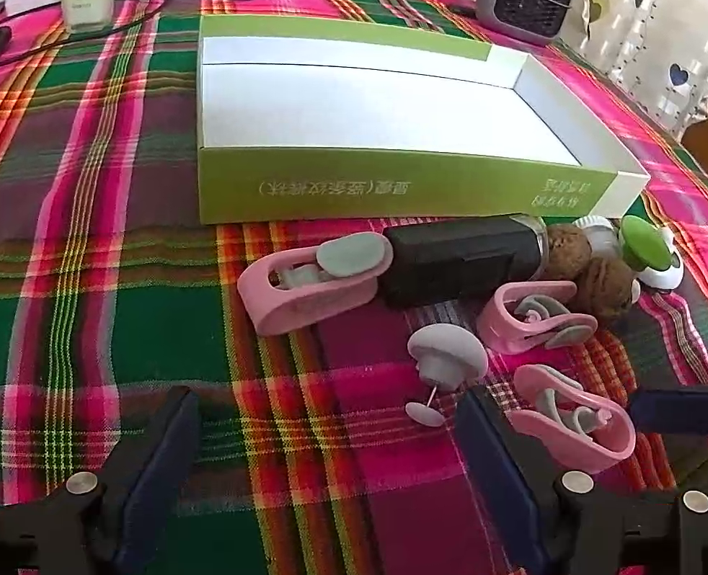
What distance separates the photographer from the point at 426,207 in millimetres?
185

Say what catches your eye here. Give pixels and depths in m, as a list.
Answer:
- grey push pin (445, 355): 0.127 m
- larger pink clip (314, 279): 0.135 m
- green box (401, 189): 0.172 m
- black cylinder (462, 258): 0.147 m

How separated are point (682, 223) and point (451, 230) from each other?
0.235m

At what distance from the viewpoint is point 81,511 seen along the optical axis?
61mm

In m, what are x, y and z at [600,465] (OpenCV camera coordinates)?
(0.081, 0.058, 0.120)

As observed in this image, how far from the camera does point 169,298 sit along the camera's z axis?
0.460 feet

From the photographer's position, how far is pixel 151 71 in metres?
0.227

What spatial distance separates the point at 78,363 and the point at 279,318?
0.066m

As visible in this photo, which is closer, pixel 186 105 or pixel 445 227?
pixel 445 227

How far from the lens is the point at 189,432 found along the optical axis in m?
0.100

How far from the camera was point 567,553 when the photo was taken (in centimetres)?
5.9

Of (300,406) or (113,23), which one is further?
(113,23)

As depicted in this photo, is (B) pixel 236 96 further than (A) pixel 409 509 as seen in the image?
Yes

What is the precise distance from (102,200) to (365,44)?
0.192 metres

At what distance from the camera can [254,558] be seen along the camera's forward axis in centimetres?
9.8

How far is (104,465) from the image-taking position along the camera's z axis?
0.075 metres

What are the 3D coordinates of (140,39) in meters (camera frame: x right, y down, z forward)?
(-0.152, -0.180, 0.258)

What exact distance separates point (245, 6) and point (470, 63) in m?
0.203
